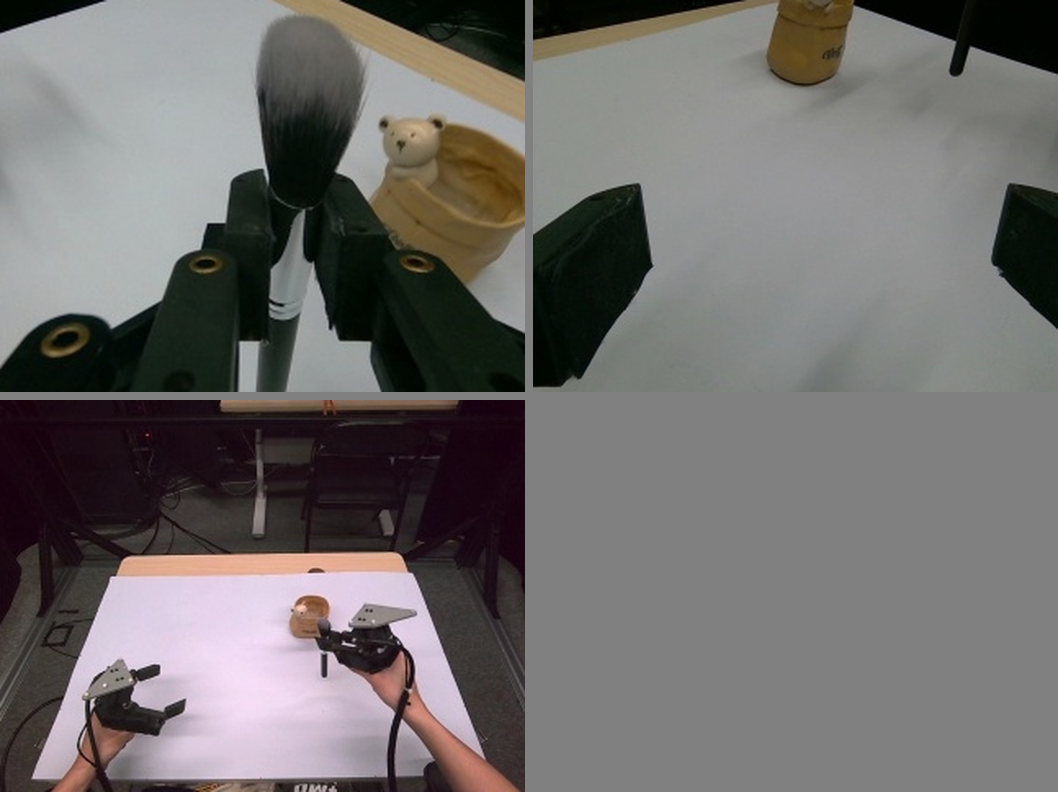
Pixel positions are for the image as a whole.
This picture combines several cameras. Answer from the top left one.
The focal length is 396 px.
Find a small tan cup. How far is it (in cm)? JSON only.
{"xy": [469, 202], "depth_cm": 25.2}
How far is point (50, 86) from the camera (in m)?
0.41
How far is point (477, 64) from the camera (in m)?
0.45
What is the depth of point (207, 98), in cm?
38.8
